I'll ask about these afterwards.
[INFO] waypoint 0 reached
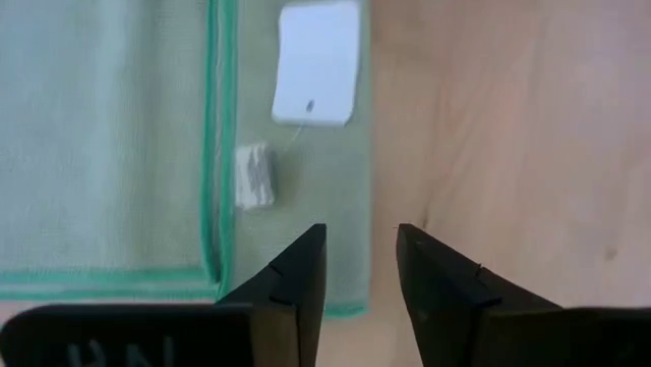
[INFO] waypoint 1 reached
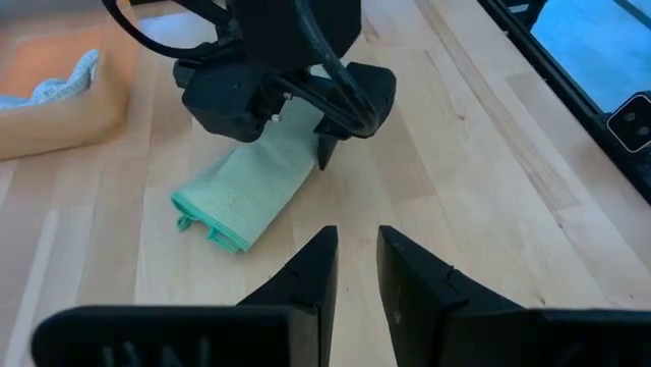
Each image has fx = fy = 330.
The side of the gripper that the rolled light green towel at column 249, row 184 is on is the left.
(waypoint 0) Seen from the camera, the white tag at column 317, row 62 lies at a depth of 5.7 inches.
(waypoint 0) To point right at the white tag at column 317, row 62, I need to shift 0.6 inches left and 2.3 inches up.
